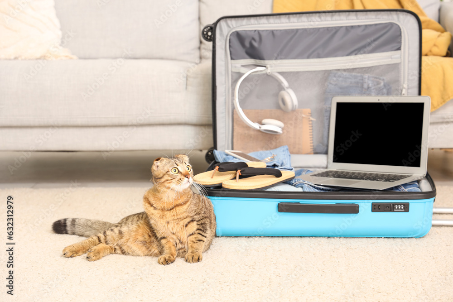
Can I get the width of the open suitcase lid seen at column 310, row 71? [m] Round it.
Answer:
0.7
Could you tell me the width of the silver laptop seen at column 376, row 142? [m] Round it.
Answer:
0.3
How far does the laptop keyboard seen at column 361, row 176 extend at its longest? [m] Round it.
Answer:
0.3
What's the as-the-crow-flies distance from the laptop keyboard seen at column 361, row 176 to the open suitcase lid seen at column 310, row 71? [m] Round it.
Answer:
0.4
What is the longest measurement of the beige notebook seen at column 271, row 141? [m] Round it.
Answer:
0.3
